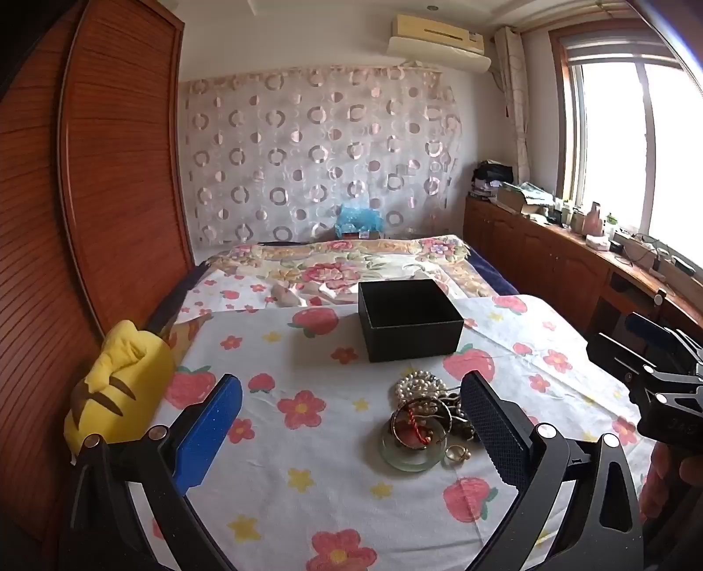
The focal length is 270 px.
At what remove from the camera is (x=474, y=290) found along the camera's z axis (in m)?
1.091

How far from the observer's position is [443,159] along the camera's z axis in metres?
1.948

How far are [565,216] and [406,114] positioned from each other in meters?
1.433

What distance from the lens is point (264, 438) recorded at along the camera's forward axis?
24.7cm

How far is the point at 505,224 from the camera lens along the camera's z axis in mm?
1692

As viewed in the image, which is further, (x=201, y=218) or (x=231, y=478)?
(x=201, y=218)

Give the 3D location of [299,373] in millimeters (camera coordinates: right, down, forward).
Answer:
(-66, 97, 335)

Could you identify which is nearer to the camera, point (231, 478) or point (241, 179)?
point (231, 478)

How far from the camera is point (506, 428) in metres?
0.067

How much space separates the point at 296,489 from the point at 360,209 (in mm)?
2144

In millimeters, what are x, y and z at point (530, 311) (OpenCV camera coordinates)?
(356, 26, 450)

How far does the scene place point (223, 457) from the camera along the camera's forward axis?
0.219m

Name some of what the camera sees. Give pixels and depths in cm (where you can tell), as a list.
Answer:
- green jade bangle [411, 457]
- cloth [308, 439]: 24.9 cm
- floral blanket [352, 264]: 133.2 cm
- cluttered wooden counter [571, 237]: 112.9 cm
- yellow plush toy [121, 387]
- wooden wardrobe [88, 176]

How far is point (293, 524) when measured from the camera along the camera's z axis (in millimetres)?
166

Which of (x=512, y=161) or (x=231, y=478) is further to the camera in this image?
(x=512, y=161)

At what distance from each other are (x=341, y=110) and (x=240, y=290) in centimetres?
161.3

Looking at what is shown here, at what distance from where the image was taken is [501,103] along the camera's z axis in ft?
5.588

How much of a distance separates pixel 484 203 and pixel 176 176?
7.046 ft
